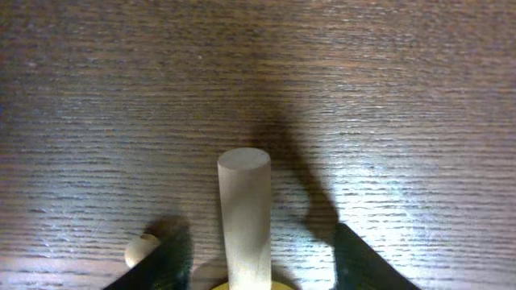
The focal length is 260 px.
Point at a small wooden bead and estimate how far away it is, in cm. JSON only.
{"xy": [142, 245], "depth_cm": 9.3}
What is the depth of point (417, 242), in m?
0.100
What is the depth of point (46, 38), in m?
0.076
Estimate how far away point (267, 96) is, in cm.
8.2
